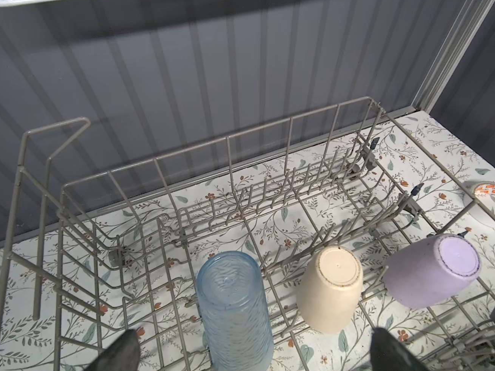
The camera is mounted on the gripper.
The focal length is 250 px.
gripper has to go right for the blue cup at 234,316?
no
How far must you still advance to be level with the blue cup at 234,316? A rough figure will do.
~10 centimetres
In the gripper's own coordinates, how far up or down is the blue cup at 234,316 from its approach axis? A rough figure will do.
down 11 centimetres
